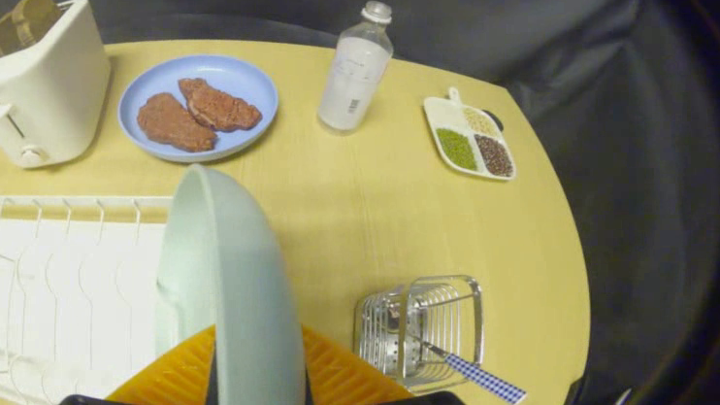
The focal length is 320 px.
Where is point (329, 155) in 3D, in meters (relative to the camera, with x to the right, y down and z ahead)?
(-0.036, -0.065, 0.386)

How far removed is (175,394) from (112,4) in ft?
2.712

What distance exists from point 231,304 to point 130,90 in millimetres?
402

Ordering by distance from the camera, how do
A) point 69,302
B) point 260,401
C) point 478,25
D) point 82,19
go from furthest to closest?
point 478,25 > point 82,19 > point 69,302 > point 260,401

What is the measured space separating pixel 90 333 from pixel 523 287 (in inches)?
20.11

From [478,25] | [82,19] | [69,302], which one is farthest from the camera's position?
[478,25]

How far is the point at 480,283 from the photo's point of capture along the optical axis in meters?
0.372

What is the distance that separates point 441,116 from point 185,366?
50.6cm

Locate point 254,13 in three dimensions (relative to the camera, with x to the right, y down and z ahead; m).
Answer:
(-0.194, -0.482, 0.556)

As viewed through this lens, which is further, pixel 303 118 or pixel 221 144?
pixel 303 118

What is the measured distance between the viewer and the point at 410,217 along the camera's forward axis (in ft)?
1.253

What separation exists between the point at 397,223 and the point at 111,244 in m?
0.302

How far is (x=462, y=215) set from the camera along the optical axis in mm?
420

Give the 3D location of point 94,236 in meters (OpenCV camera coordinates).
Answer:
(-0.235, 0.037, 0.212)

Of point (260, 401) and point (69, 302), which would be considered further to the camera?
point (69, 302)

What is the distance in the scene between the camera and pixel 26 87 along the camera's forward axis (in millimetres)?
145

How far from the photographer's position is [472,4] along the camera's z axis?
558 mm

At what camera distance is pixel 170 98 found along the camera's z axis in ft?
1.090

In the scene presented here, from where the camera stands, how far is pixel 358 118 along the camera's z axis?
15.42 inches

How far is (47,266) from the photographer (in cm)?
17.4

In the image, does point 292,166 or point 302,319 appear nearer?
point 302,319

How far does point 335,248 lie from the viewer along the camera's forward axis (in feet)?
1.048
